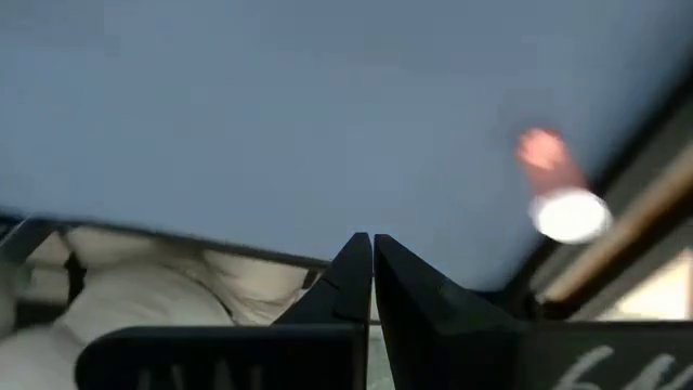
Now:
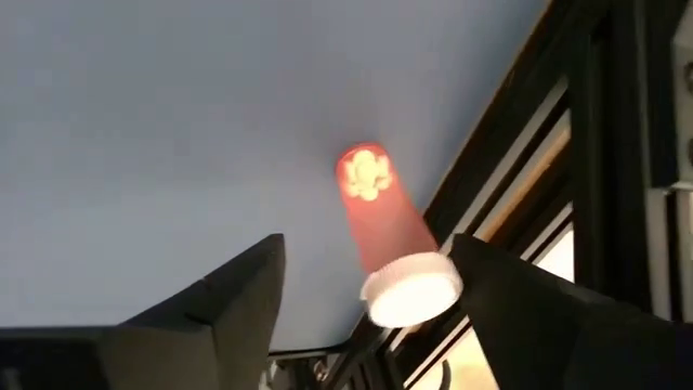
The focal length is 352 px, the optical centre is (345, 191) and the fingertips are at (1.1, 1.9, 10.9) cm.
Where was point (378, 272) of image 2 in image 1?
[544, 195]
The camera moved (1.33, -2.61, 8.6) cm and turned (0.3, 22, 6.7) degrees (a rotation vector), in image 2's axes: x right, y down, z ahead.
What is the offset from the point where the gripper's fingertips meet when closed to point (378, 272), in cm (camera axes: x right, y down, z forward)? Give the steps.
In image 1: (544, 195)
Lens distortion: small
Corrected for the turn = (544, 195) rotated by (-0.3, -22, -6.7) degrees = (391, 183)
Disparity in y = 183 - 272 = -89 px
Pixels from centre = 183 - 191 = -8 px
Depth = (focal length * move down - pixels from centre * move ahead) / disparity = (352 * (-2.61) - (-8) * 8.6) / (-89) = (-918.72 - (-68.8)) / (-89) = -849.92 / (-89) = 9.5 cm
Right of the camera = (x - centre x) * depth / focal length = (378 - 345) * 9.5 / 352 = 0.9 cm
Down from the camera = (y - centre y) * depth / focal length = (272 - 191) * 9.5 / 352 = 2.2 cm
Offset = (right, down, depth) - fingertips = (0.9, 2.2, 9.5) - (1.1, 1.9, 10.9) = (-0.2, 0.3, -1.4) cm
Between the fingers? yes
